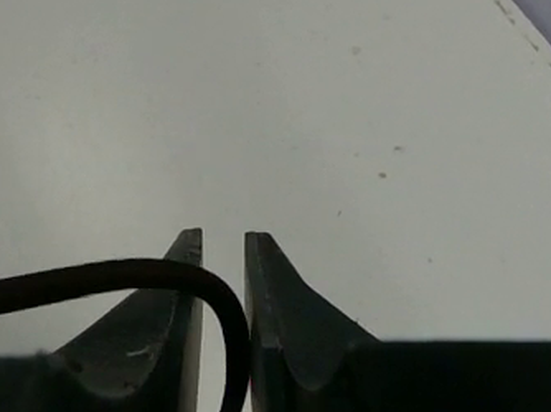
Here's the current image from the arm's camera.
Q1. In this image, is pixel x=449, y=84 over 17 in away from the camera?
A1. Yes.

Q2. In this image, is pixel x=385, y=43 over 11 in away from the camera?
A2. Yes.

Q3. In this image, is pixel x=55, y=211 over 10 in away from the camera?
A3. Yes.

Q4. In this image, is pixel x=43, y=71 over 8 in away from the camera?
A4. Yes.

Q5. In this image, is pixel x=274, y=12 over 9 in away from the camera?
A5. Yes.

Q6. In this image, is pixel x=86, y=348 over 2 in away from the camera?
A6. Yes.

